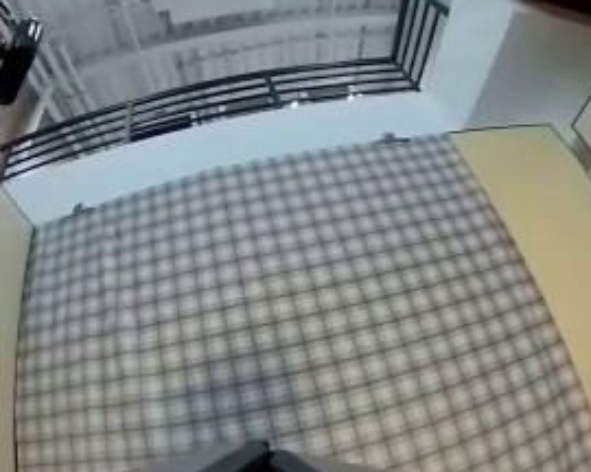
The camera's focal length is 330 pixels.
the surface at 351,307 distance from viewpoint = 102.8 cm
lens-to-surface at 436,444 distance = 79.2 cm
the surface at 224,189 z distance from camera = 130.4 cm
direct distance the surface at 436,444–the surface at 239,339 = 66.2 cm
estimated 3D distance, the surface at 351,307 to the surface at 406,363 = 24.4 cm
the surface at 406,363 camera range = 92.5 cm
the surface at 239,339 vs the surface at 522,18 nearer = The surface at 239,339
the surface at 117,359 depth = 93.1 cm
